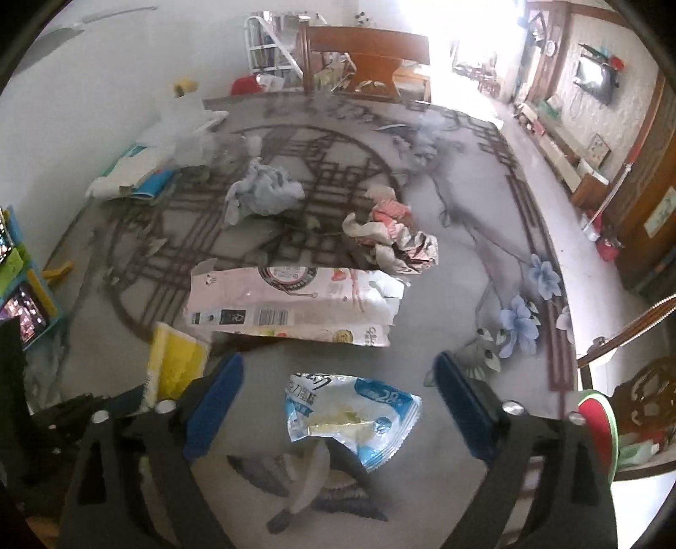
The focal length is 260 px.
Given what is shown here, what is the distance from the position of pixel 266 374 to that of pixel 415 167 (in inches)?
13.12

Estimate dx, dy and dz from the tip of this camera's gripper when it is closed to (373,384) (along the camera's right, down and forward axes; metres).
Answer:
(0.023, 0.032, 0.038)

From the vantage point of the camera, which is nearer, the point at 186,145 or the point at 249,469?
the point at 249,469

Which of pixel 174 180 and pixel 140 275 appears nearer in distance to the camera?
pixel 140 275

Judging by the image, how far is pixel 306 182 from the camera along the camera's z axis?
320 millimetres

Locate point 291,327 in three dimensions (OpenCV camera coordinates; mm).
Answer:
(-32, 30, 176)

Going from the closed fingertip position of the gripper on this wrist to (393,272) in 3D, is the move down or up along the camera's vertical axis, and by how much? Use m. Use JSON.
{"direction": "up", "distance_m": 0.048}

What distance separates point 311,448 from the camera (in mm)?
168

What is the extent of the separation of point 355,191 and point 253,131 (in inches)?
10.83

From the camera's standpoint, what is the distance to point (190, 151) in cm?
30.4

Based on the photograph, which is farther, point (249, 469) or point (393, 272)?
point (393, 272)

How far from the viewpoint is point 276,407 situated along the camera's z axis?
18.4cm

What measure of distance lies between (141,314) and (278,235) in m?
0.180

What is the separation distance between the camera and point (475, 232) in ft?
0.911

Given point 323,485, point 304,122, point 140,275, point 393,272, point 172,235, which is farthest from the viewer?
point 304,122

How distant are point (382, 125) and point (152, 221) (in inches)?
16.72

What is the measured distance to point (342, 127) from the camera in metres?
0.410

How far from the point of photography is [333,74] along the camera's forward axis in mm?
1087

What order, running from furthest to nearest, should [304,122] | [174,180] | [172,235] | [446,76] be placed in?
[446,76] → [304,122] → [174,180] → [172,235]

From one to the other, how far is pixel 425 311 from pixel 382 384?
0.292 feet

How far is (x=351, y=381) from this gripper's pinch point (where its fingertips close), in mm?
48

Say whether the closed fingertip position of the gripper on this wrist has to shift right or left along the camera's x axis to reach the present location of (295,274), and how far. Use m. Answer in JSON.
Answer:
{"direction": "left", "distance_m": 0.032}

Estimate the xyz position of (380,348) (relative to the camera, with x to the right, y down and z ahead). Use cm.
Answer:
(3.5, 5.3, 20.9)

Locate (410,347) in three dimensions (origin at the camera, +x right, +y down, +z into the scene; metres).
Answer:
(0.060, 0.053, 0.209)

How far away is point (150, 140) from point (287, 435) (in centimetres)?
61.5

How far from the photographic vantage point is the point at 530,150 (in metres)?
1.984

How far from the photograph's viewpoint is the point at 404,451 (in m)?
0.165
